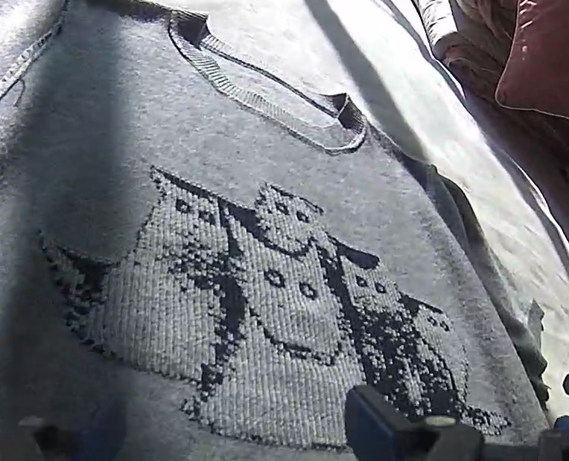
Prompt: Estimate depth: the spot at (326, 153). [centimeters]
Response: 41.1 cm or so.

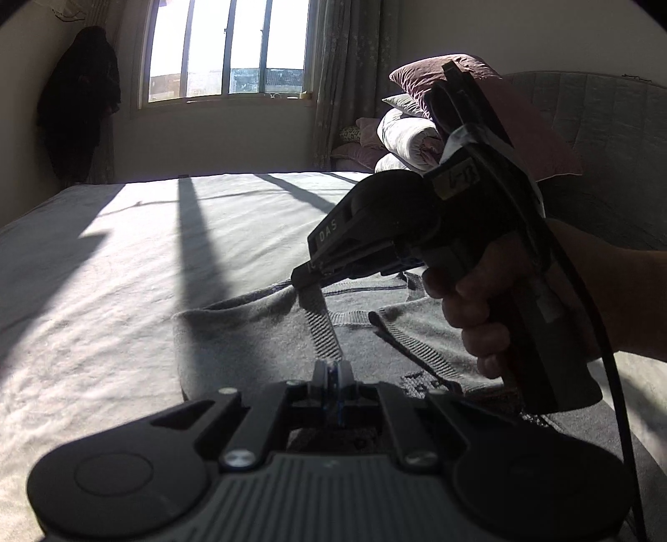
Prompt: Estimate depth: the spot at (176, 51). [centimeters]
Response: 161.5 cm or so.

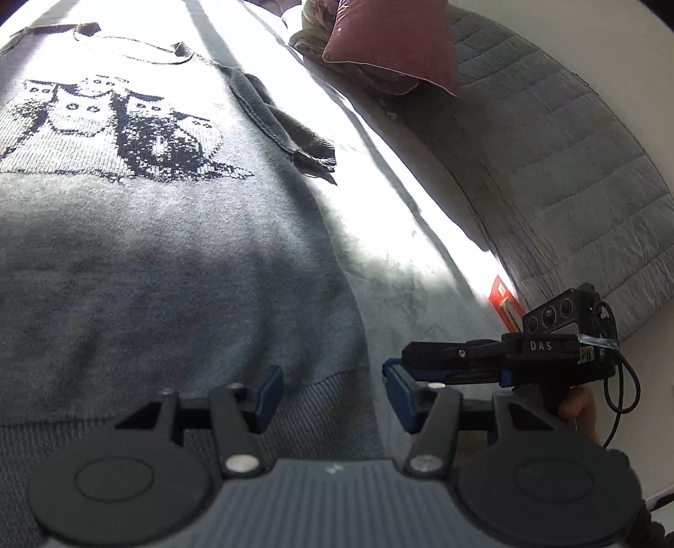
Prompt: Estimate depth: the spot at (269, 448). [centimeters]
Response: 16.3 cm or so.

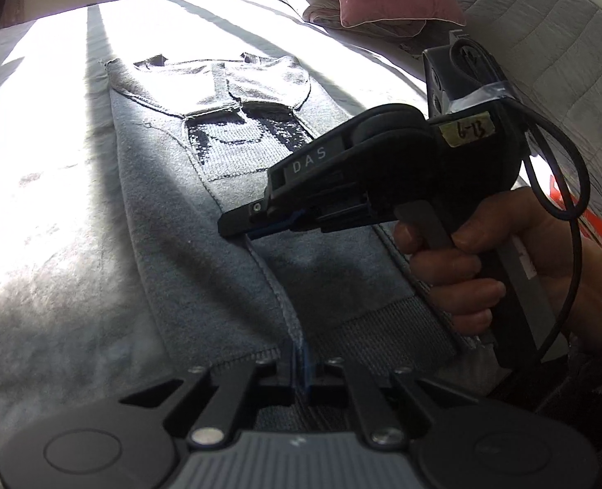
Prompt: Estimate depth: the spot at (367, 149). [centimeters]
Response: 11.8 cm or so.

